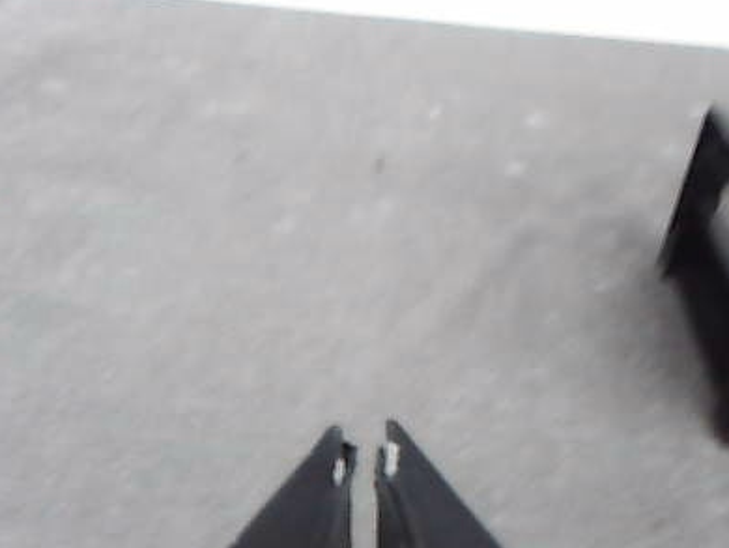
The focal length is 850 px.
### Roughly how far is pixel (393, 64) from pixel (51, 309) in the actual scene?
about 0.351 m

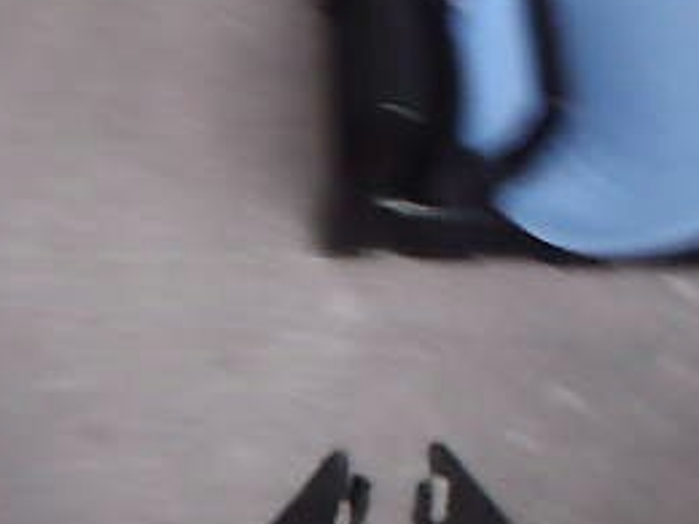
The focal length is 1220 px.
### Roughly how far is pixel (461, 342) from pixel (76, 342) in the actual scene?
about 0.120 m

